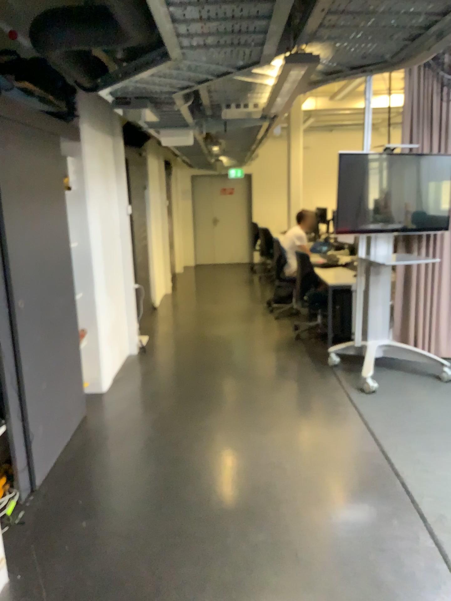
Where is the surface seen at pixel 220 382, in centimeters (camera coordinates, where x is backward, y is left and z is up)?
(-427, 3, -75)

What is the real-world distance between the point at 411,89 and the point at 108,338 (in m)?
3.39

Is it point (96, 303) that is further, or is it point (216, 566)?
point (96, 303)

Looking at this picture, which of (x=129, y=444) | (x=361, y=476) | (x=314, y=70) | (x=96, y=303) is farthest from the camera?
(x=96, y=303)

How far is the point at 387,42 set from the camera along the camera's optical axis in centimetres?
205

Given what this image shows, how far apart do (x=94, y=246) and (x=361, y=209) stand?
2158mm

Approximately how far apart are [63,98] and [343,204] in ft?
7.21

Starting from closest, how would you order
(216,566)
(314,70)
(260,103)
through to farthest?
(216,566) → (314,70) → (260,103)

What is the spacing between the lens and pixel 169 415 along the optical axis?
367 centimetres

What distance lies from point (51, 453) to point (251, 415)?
137 centimetres

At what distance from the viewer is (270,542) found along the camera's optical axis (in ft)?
7.65

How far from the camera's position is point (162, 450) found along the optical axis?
317 centimetres

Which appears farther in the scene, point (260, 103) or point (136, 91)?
point (260, 103)

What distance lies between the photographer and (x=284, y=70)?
2309 mm

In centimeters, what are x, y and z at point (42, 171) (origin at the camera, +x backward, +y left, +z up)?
(-294, 106, 71)

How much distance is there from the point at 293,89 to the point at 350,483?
2.18 metres

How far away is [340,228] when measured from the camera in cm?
408

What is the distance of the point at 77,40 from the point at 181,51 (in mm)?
441

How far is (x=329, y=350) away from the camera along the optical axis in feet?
15.6

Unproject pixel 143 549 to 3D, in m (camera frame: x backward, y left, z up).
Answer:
(-2.31, 0.37, -1.17)

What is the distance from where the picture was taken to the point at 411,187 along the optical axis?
4.19m

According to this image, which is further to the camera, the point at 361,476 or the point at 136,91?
the point at 361,476

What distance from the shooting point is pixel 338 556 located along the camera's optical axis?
2230 millimetres
